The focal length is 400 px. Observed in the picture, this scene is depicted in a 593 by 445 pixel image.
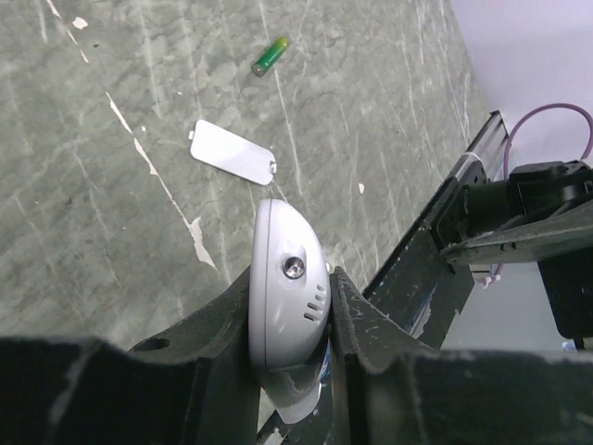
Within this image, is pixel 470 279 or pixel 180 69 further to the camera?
pixel 470 279

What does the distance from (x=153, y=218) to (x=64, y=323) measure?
0.07 m

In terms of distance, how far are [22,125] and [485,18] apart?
675mm

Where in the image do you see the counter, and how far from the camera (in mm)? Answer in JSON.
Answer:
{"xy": [37, 185], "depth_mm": 192}

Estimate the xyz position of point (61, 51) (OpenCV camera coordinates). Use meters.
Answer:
(-0.119, -0.087, 0.208)

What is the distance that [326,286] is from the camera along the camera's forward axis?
0.10 metres

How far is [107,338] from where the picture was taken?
0.663 feet

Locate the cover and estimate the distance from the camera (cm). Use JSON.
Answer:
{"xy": [233, 153], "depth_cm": 26.9}

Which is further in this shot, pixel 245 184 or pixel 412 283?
pixel 412 283

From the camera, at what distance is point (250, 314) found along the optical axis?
9.4 centimetres

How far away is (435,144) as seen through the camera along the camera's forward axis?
0.50m

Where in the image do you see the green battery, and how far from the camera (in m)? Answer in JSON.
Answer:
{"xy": [270, 56], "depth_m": 0.301}

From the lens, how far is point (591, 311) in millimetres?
168

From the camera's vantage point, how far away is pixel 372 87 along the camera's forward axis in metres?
0.41

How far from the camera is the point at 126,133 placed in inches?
8.86

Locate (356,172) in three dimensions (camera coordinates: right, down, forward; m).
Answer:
(0.056, -0.046, 0.369)

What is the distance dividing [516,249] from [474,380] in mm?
123

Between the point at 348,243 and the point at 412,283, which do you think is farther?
the point at 412,283

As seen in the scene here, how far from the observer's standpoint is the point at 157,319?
8.70 inches

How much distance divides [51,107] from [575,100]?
0.71 meters
